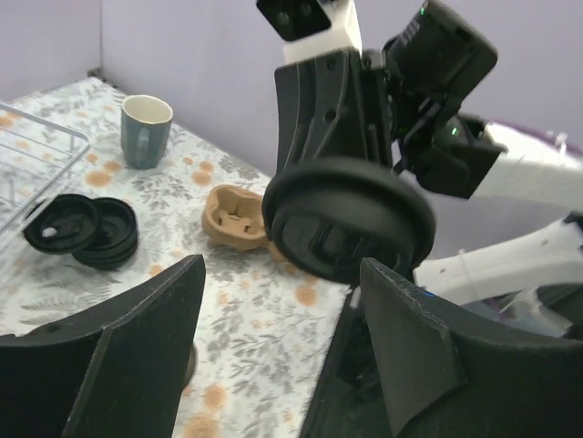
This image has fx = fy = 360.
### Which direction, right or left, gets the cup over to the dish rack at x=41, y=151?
left

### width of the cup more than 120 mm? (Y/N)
N

